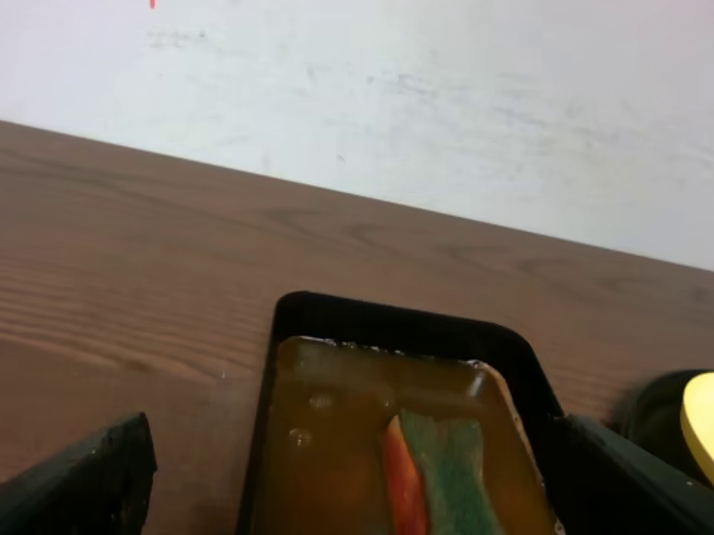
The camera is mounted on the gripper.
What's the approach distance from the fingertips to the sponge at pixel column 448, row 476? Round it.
0.10 metres forward.
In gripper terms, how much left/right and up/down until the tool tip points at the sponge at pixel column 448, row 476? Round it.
0.05 metres right and 0.13 metres down in the tool frame.
